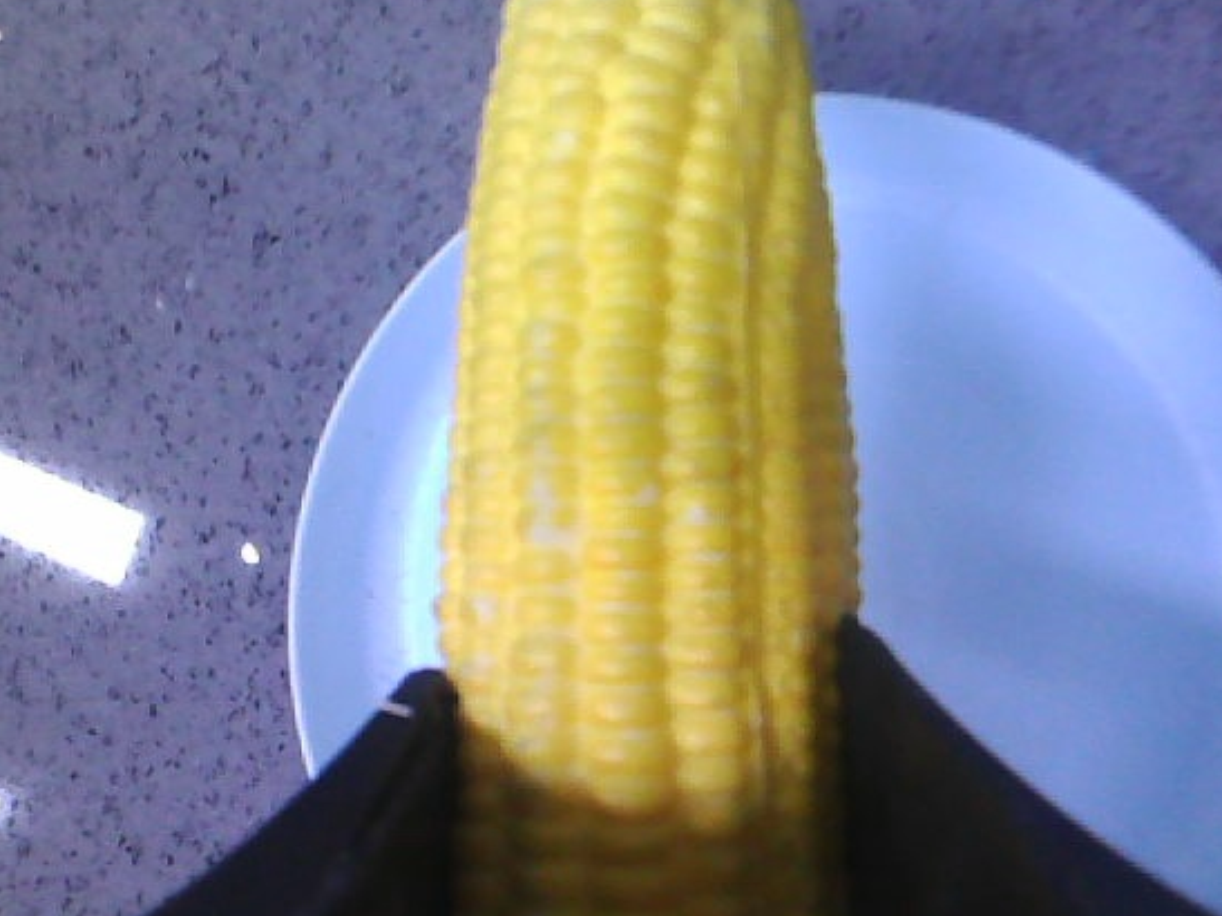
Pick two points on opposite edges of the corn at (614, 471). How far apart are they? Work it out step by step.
Physical size ≈ 4.3 cm
Edges: (451, 472), (853, 470)
Apparent size = sqrt((853 - 451)^2 + (472 - 470)^2) = 402 px
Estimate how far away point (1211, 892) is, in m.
0.17
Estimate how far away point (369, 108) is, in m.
0.26
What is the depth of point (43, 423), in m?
0.27
